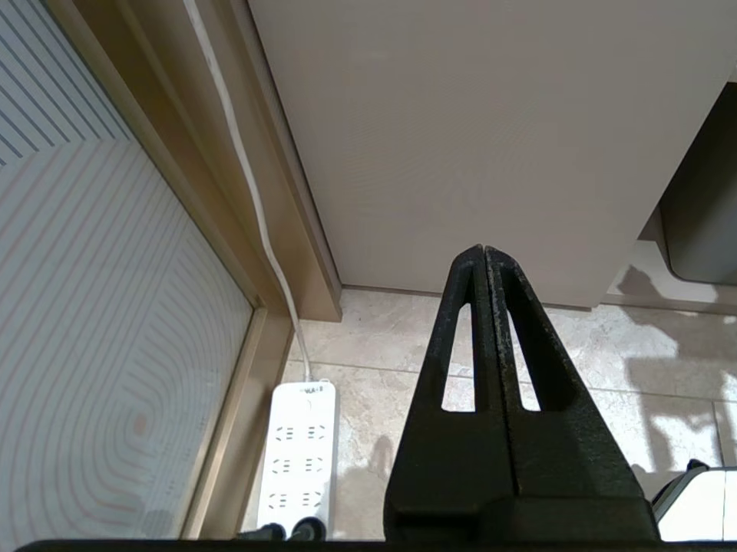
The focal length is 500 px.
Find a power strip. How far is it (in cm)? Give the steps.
Position in the image: (302, 430)
Edge pixels: (264, 455), (335, 460)
Apparent span = √((335 - 264)² + (460 - 455)²) = 71 px
True span ≈ 9.5 cm
Distance from the camera = focal length × true span / apparent span = 500 × 9.5 / 71 = 66.9 cm
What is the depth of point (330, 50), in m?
0.438
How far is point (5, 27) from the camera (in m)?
0.297
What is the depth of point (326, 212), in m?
0.646
